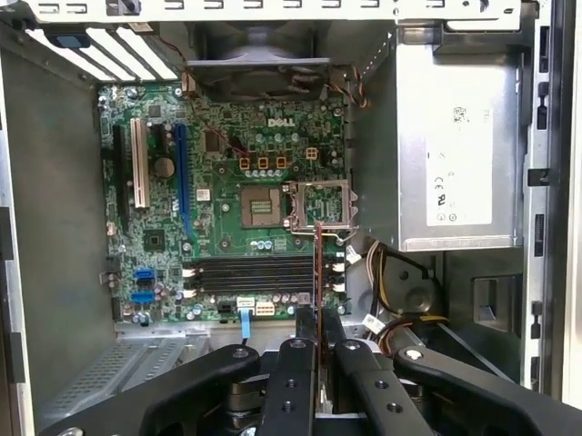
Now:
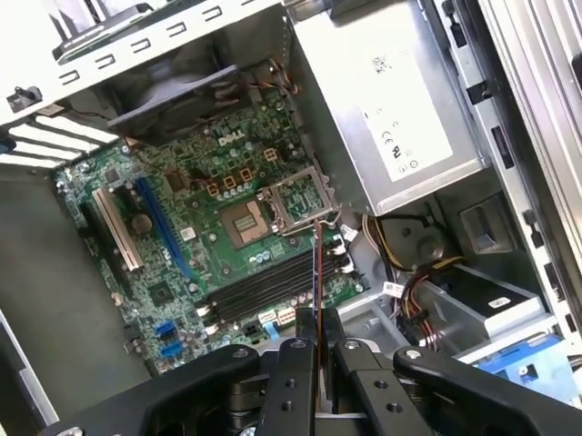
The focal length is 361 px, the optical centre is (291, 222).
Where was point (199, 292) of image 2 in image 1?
[191, 253]
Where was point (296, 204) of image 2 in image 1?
[315, 209]
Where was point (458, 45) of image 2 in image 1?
[538, 127]
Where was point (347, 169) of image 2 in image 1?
[385, 197]
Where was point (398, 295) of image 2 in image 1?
[376, 331]
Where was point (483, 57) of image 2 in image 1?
[556, 146]
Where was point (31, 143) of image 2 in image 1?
[98, 48]
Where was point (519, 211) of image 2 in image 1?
[530, 299]
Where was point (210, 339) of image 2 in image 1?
[183, 302]
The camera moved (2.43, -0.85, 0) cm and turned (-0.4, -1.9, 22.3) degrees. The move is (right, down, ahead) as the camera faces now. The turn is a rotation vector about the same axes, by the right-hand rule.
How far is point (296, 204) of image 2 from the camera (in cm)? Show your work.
Match in image 1: (315, 209)
Lens distortion: small
Corrected for the turn = (315, 209) rotated by (0.4, 1.9, -22.3) degrees = (320, 196)
Disparity in x = 320 - 296 = 24 px
Pixels from centre = 320 - 291 = 29 px
Depth = (focal length * move right - pixels from centre * move ahead) / disparity = (361 * 2.43 - 29 * 0) / 24 = (877.23 - 0) / 24 = 877.23 / 24 = 36.6 cm
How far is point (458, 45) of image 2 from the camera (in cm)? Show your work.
Match in image 1: (538, 127)
Lens distortion: small
Corrected for the turn = (538, 127) rotated by (0.4, 1.9, -22.3) degrees = (499, 31)
Disparity in x = 499 - 458 = 41 px
Pixels from centre = 499 - 291 = 208 px
Depth = (focal length * move right - pixels from centre * move ahead) / disparity = (361 * 2.43 - 208 * 0) / 41 = (877.23 - 0) / 41 = 877.23 / 41 = 21.4 cm
